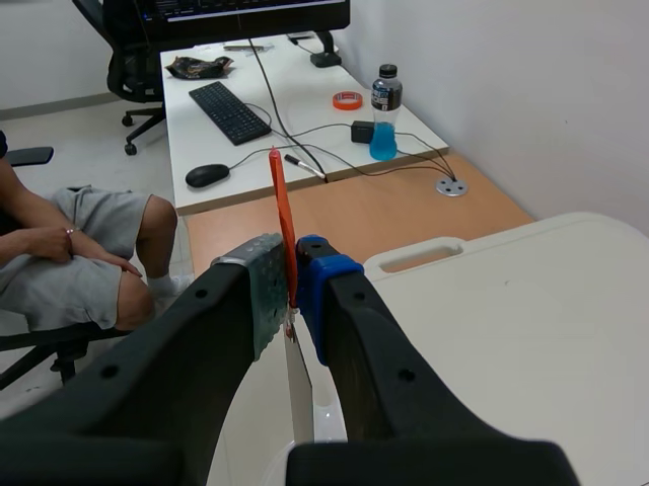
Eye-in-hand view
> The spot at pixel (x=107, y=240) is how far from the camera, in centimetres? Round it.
113 cm
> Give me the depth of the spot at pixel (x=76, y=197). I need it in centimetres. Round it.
111 cm
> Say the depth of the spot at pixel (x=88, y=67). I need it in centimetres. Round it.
270 cm
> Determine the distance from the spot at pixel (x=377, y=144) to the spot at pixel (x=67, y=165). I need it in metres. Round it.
2.18 m
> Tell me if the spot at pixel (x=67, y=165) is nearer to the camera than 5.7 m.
yes
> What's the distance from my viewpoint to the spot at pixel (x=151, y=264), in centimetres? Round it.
131 cm
